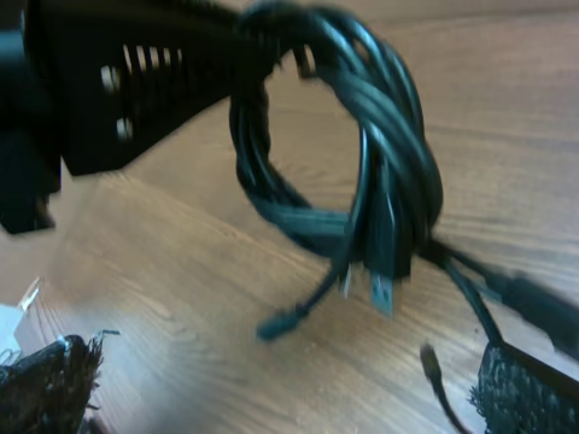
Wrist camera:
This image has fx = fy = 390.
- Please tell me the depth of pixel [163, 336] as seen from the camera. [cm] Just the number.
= 59.4
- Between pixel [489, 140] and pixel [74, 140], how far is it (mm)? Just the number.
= 415
